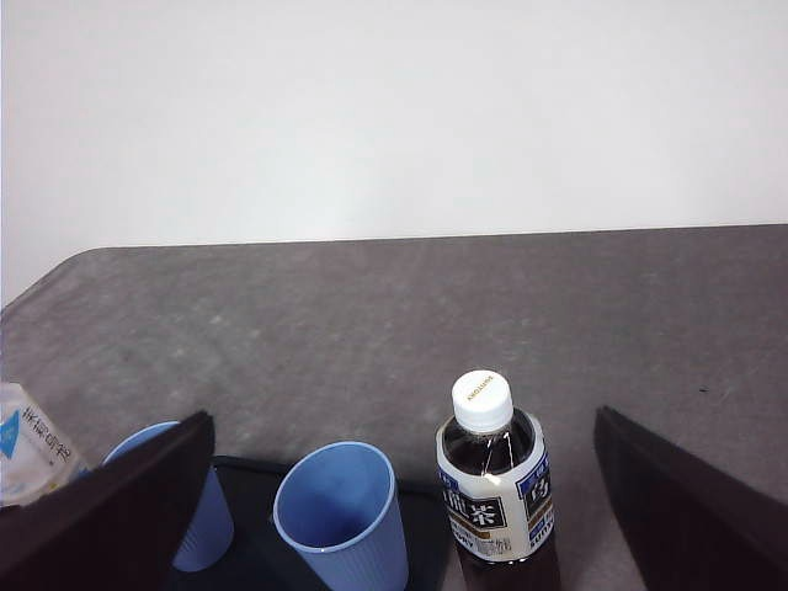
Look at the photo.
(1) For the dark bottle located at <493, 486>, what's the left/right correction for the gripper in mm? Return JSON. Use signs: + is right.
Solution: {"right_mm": 45}
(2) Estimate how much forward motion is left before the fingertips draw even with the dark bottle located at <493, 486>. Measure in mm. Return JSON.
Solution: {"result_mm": 127}
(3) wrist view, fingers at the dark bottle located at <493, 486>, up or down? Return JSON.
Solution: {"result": "down"}
